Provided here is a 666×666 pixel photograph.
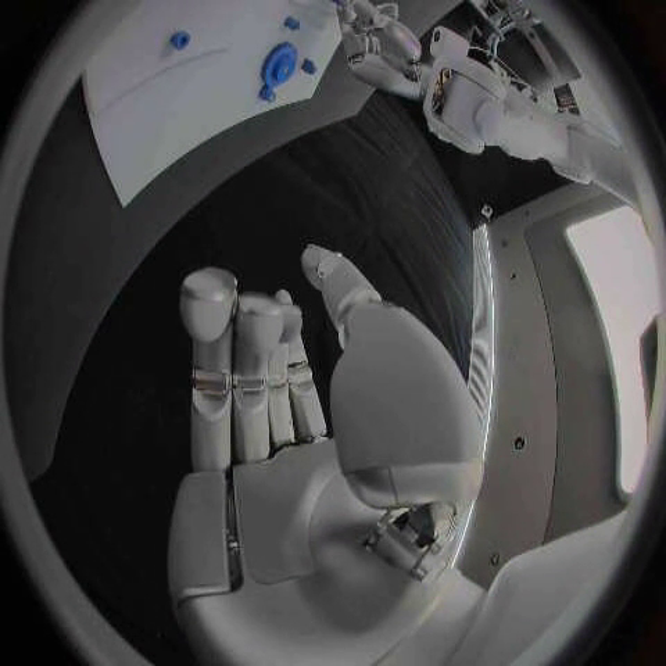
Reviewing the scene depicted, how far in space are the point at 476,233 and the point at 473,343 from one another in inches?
62.98

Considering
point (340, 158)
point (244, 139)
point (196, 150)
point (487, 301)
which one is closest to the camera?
point (196, 150)

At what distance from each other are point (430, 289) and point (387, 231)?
0.430 meters

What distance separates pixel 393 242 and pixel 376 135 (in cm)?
87.2

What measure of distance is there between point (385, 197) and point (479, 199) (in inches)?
86.61

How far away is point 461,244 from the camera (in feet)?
5.314

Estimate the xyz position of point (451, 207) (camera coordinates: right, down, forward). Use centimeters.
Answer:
(145.6, -116.5, 171.7)

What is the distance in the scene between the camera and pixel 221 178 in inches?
11.30

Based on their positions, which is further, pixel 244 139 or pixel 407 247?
pixel 407 247

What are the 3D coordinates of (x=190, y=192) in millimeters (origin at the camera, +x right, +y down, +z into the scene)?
(-234, -192, 236)

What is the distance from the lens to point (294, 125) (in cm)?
34.7

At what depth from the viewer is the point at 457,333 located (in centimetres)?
121.2

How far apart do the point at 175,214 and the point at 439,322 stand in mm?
1322

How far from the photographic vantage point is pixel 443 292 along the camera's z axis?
3.929 ft

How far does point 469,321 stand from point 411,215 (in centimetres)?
92.7

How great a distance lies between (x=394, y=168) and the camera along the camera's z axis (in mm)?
1177

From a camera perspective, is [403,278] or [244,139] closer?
[244,139]

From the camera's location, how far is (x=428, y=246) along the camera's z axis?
1.193 meters

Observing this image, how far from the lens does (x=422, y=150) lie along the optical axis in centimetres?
165.4

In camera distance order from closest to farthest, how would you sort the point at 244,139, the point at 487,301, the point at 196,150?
the point at 196,150 < the point at 244,139 < the point at 487,301

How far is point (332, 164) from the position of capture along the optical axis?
2.779 ft

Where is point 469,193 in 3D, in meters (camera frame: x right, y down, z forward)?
(2.058, -1.598, 1.947)
